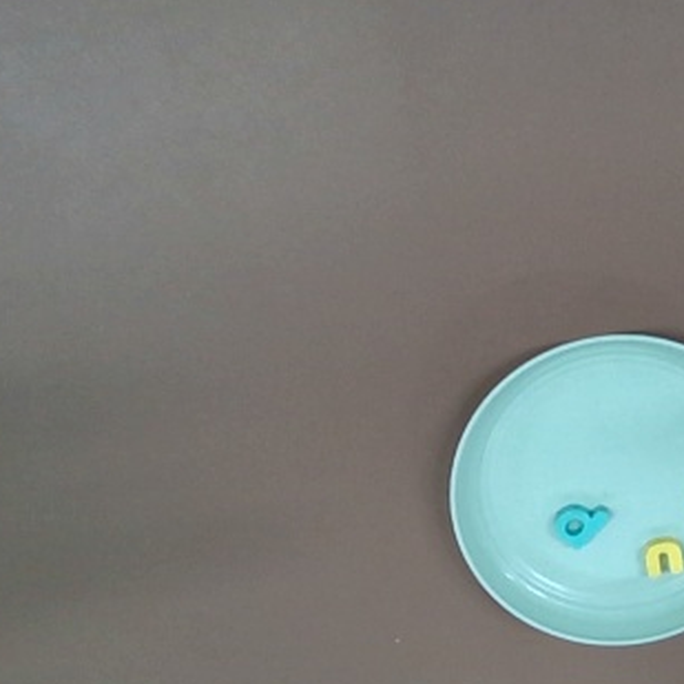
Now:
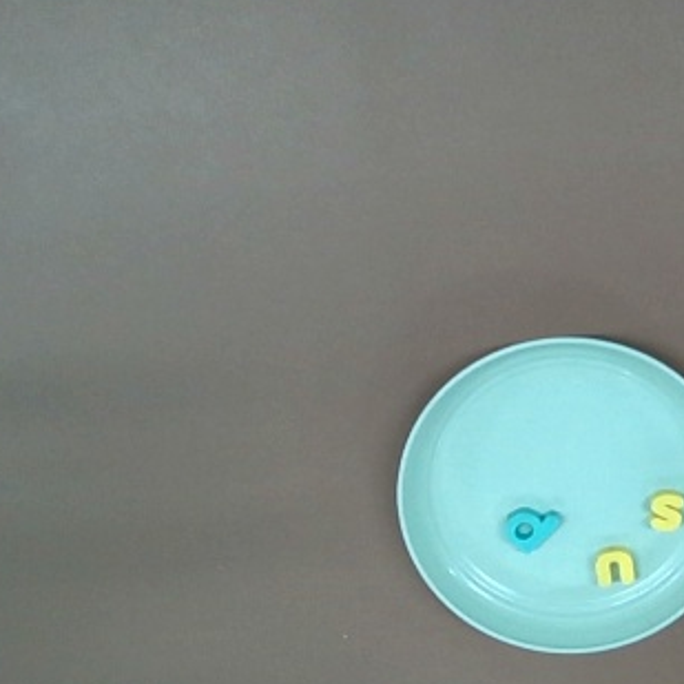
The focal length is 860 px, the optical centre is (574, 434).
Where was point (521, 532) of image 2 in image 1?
[571, 528]
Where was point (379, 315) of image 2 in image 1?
[424, 321]
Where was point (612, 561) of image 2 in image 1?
[661, 552]
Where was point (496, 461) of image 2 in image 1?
[545, 460]
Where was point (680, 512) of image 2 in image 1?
out of view
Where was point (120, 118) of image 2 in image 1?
[158, 136]
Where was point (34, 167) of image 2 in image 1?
[71, 189]
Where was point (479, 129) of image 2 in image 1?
[518, 132]
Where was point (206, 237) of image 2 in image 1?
[248, 252]
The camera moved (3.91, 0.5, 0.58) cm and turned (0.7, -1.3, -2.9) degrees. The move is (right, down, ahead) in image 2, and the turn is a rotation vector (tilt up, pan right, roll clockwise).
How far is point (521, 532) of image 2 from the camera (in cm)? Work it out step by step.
Same point in image 1: (571, 528)
Lens distortion: small
Without the rotation = (571, 528) rotated by (-0.7, 1.3, 2.9) degrees = (585, 539)
Disparity in x = 585 - 521 = 64 px
Pixels from centre = 585 - 574 = 11 px
Depth = (focal length × move right - pixels from centre × move ahead) / disparity = (860 × 3.91 - 11 × 0.58) / 64 = (3362.6 - 6.38) / 64 = 3356.22 / 64 = 52.4 cm
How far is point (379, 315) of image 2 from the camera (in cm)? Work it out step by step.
Same point in image 1: (424, 321)
Lens distortion: small
Without the rotation = (424, 321) rotated by (-0.7, 1.3, 2.9) degrees = (450, 325)
Disparity in x = 450 - 379 = 71 px
Pixels from centre = 450 - 574 = -124 px
Depth = (focal length × move right - pixels from centre × move ahead) / disparity = (860 × 3.91 - (-124) × 0.58) / 71 = (3362.6 - (-71.92)) / 71 = 3434.52 / 71 = 48.4 cm
